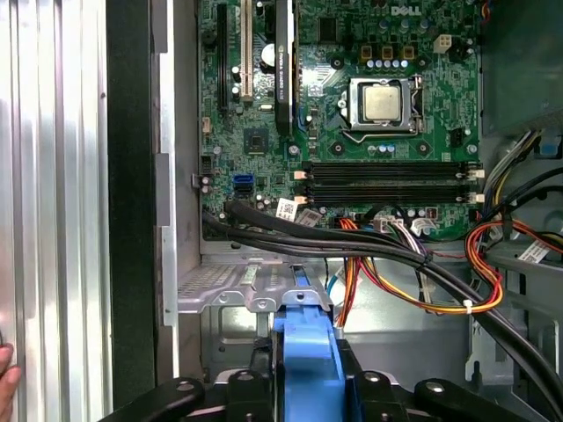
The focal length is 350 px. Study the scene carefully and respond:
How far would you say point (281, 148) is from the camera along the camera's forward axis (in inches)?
12.01

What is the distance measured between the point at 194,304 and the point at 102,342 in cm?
21.4

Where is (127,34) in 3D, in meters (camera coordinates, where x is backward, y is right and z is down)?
(-0.146, -0.065, -0.076)

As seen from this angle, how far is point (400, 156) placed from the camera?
0.307 meters

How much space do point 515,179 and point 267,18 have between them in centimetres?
26.5

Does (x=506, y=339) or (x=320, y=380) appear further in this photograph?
(x=506, y=339)

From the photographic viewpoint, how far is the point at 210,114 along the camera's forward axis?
0.303 meters

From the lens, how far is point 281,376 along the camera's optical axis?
4.78 inches

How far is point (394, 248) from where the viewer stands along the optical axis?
244 mm

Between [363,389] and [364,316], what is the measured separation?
23.5cm

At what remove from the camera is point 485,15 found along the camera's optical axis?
30.4 centimetres

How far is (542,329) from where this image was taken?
0.296 metres

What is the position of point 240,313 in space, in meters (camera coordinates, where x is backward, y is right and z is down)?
(-0.320, -0.038, 0.090)

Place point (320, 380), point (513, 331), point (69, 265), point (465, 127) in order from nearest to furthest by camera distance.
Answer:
point (320, 380) → point (513, 331) → point (465, 127) → point (69, 265)

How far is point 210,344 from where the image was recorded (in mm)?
318

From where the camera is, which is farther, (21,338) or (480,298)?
(21,338)

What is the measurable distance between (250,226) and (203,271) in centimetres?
5.5

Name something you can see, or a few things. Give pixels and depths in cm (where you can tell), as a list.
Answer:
- disk (306,338): 12.4 cm
- grey metal drive cage (237,287)
